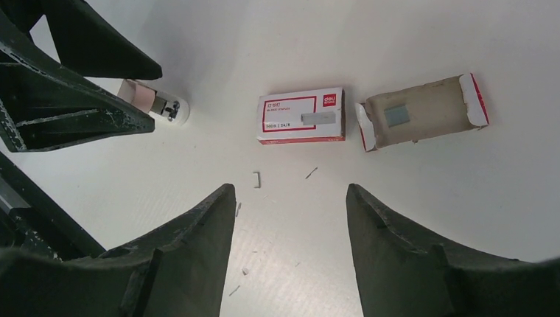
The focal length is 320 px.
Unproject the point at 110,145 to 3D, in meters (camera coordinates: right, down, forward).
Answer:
(-0.174, -0.013, 0.332)

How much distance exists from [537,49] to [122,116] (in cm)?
28.3

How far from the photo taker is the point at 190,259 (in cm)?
8.3

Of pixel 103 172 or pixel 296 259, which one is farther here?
pixel 103 172

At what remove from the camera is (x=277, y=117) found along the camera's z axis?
0.797 feet

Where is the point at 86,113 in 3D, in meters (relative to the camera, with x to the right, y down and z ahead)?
(-0.130, -0.030, 0.218)

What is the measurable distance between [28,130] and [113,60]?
0.312 feet

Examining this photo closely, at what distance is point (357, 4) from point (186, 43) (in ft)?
0.54

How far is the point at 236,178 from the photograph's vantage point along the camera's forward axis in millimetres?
271

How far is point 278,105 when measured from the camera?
0.24 m

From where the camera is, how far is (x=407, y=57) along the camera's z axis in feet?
0.74

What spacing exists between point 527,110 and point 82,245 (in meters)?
0.41

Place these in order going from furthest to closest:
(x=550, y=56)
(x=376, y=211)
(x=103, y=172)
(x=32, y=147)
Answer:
(x=103, y=172)
(x=32, y=147)
(x=550, y=56)
(x=376, y=211)

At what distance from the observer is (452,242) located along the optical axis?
0.08 metres

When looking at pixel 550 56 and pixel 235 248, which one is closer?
pixel 550 56

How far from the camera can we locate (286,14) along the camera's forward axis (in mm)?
270

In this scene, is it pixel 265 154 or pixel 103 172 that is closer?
pixel 265 154

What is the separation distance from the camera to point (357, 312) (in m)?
0.22

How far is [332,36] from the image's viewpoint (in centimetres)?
25.1

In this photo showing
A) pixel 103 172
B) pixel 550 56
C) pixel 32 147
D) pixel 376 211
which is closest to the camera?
pixel 376 211

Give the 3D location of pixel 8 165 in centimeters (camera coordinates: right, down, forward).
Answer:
(-32.8, 0.8, 39.6)

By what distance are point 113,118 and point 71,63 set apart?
0.289ft

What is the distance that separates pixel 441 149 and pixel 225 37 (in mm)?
207
